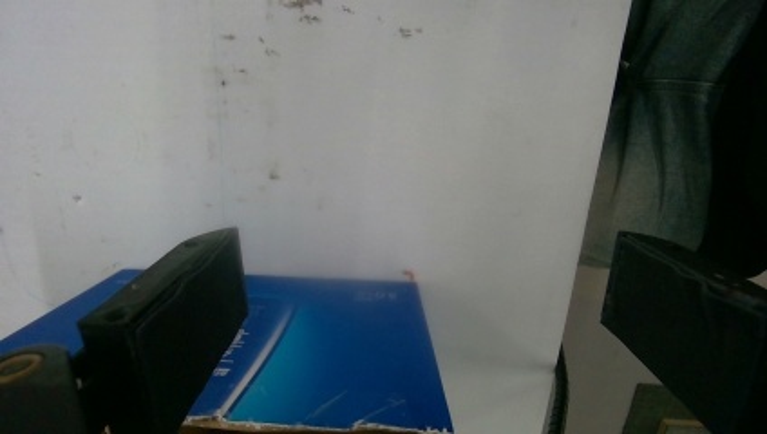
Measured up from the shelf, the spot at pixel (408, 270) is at 0 millimeters.
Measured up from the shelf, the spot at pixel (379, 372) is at 124 millimeters.
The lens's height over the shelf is 306 millimeters.
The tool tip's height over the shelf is 200 millimeters.
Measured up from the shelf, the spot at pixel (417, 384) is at 132 millimeters.
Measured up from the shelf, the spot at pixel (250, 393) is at 143 millimeters.
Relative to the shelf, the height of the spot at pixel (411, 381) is 130 millimeters.
